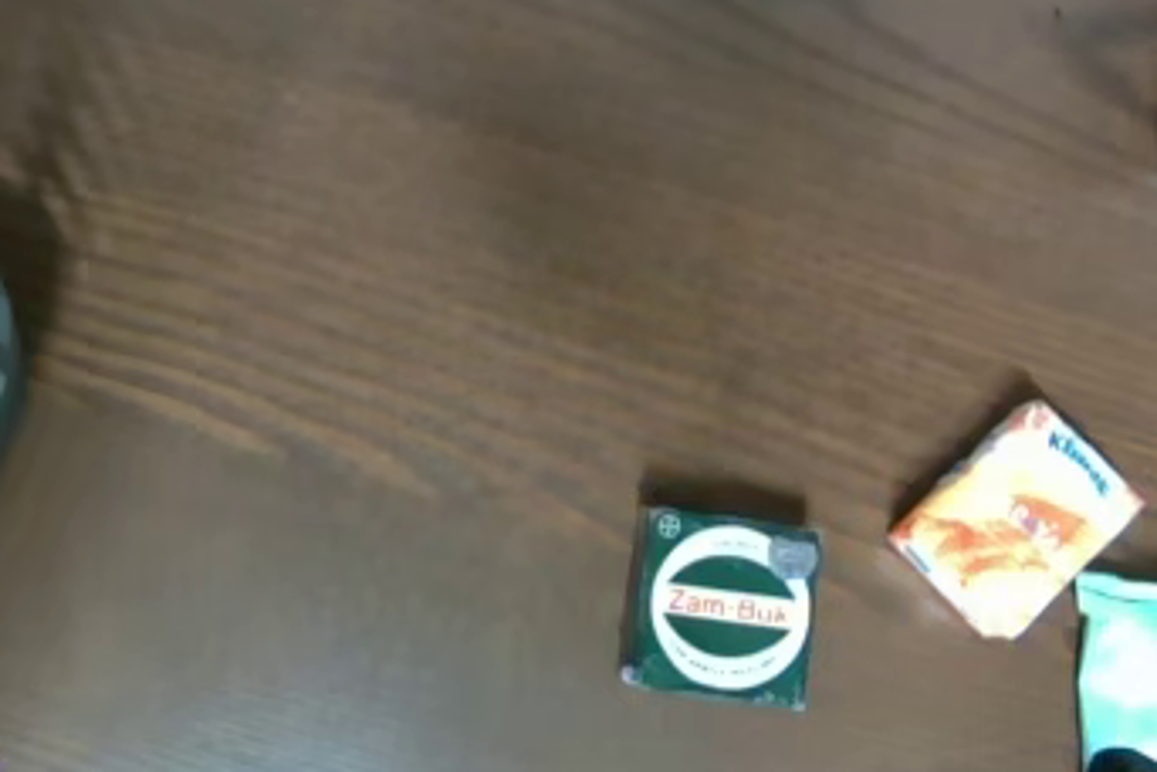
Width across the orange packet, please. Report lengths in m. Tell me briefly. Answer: To fit around the orange packet, the fingers should spread 0.075 metres.
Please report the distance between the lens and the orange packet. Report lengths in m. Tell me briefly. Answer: Seen from the camera, the orange packet lies at a depth of 0.389 metres.
